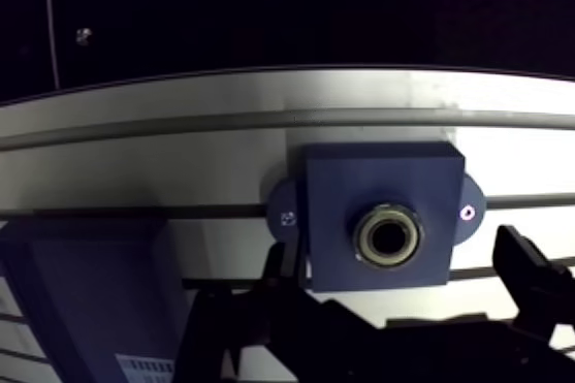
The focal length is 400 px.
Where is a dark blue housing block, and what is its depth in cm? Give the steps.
Position in the image: (362, 174)
Edge pixels: (307, 217), (457, 215)
Size in the image = √((457 - 307)² + (217 - 215)²) = 150 px
True size ≈ 7.4 cm
Distance = focal length · true size / size in the image = 400 · 7.4 / 150 = 19.7 cm
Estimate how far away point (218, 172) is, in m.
0.203
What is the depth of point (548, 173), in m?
0.211
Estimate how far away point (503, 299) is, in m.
0.250
